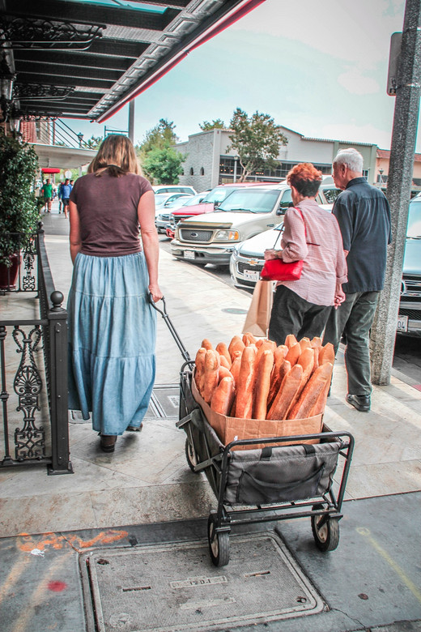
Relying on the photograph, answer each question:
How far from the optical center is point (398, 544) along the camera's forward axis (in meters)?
2.88

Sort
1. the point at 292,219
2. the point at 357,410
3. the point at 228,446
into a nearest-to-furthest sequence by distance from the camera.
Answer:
the point at 228,446 < the point at 292,219 < the point at 357,410

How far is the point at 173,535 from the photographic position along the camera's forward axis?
2.86m

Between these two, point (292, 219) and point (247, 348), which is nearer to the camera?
point (247, 348)

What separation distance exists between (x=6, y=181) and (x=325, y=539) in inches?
300

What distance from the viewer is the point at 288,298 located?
4.16 m

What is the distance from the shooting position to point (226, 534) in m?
2.56

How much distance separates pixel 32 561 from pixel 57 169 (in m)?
47.7

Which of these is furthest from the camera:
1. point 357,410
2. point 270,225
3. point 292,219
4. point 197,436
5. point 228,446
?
point 270,225

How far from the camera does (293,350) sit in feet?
9.69

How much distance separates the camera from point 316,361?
9.52 ft

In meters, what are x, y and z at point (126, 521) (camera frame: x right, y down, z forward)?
(-0.47, 1.15, 2.95)

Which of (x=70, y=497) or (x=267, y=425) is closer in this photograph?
(x=267, y=425)

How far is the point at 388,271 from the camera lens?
496cm

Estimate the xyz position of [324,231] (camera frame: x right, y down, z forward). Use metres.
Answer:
(0.88, -0.65, 4.07)

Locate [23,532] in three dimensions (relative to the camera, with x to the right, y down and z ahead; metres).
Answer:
(-0.99, 1.15, 2.80)

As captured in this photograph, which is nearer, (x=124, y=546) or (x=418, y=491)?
(x=124, y=546)

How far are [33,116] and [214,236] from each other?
1092cm

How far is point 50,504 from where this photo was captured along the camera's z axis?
3.06 m

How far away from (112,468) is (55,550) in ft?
2.87

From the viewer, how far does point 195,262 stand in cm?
1340

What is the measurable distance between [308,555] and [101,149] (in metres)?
2.79

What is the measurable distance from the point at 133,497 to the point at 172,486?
0.27m
